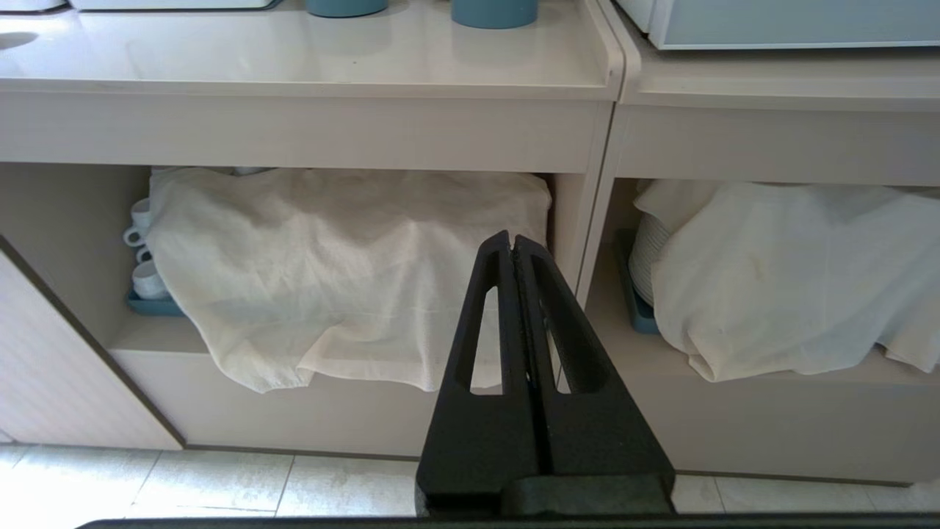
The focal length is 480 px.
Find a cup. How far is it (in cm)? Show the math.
Location: (148, 281)
Edges: (138, 265), (155, 299)
Apparent size = √((155 − 138)² + (299 − 265)²) = 38 px
Real size ≈ 6.9 cm
Distance = focal length × real size ÷ apparent size = 480 × 6.9 ÷ 38 = 87.2 cm
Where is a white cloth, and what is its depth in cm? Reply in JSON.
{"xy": [314, 259], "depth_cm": 80.2}
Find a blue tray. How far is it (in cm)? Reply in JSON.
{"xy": [641, 311], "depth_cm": 87.6}
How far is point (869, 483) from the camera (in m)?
1.06
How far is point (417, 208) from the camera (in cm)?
78.6
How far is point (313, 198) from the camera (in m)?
0.82
